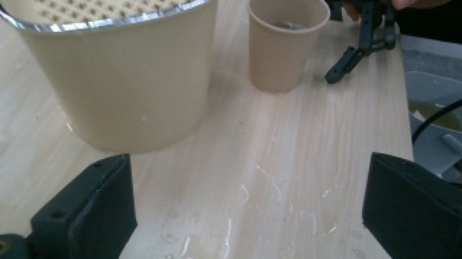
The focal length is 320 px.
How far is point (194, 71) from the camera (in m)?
0.234
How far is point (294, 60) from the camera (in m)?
0.288
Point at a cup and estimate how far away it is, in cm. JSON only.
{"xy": [287, 10], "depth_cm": 31.1}
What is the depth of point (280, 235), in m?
0.240
